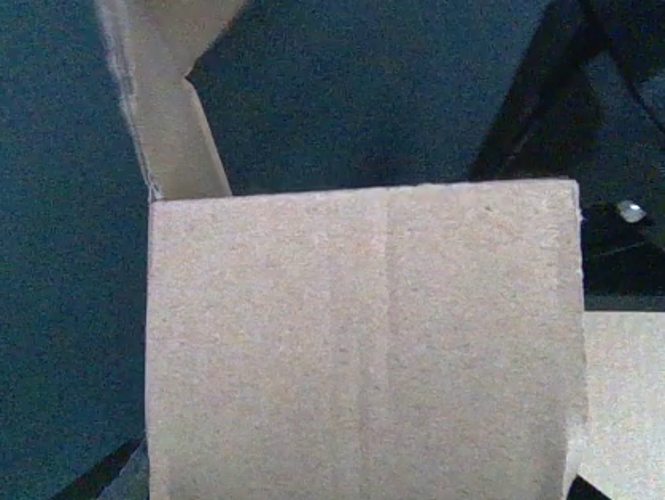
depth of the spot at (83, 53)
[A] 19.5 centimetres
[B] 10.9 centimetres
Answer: A
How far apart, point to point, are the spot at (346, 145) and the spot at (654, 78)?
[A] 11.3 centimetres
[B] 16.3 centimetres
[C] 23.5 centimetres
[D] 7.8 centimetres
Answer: A
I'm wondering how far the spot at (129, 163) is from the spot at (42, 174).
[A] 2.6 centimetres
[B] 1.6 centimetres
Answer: A
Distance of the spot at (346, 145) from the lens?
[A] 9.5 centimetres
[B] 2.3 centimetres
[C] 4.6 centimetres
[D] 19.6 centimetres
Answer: D
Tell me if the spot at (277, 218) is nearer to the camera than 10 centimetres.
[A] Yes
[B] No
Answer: A
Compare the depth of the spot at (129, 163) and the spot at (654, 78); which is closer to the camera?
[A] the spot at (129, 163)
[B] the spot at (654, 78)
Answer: B
